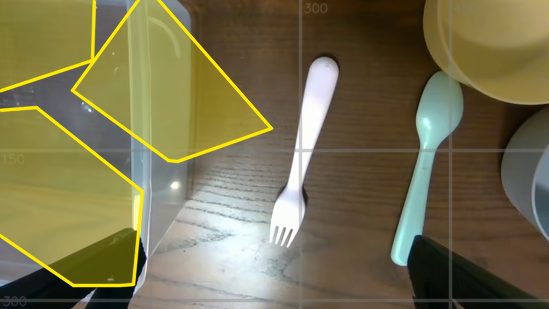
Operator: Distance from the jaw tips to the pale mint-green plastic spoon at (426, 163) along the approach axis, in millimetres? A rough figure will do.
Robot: Looks like 122mm.
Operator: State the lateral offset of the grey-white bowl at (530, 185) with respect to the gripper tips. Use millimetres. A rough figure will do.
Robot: Roughly 163mm to the right for the grey-white bowl at (530, 185).
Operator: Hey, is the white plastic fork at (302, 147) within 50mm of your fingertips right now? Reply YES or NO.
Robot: NO
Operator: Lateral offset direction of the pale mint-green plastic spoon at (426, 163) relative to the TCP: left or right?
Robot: Easy: right.
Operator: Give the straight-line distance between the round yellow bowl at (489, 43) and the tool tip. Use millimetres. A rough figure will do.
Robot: Something like 218mm.
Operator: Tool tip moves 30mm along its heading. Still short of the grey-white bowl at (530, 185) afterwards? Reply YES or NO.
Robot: YES
